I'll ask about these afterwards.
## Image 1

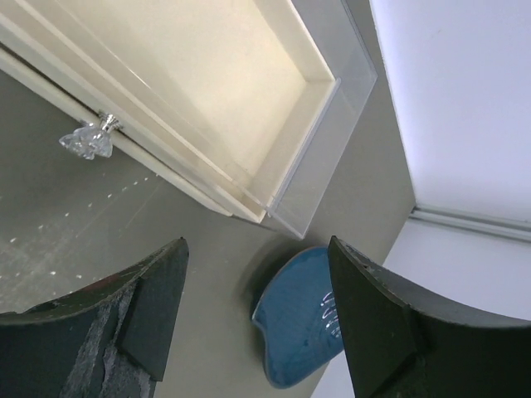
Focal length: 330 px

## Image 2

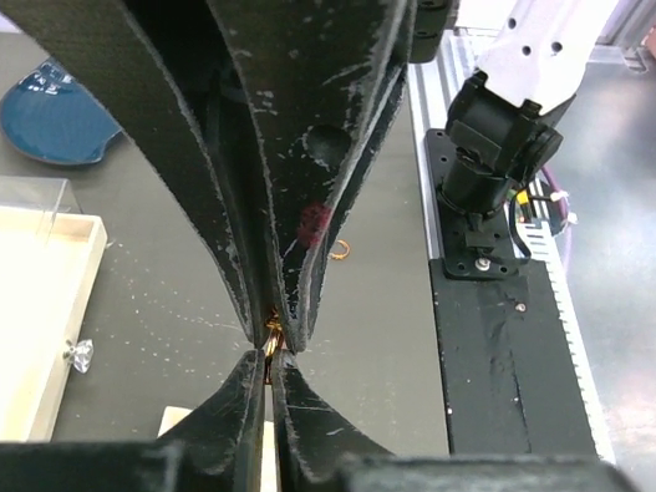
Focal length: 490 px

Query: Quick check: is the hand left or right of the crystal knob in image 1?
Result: Right
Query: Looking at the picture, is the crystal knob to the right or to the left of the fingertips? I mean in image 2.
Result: Left
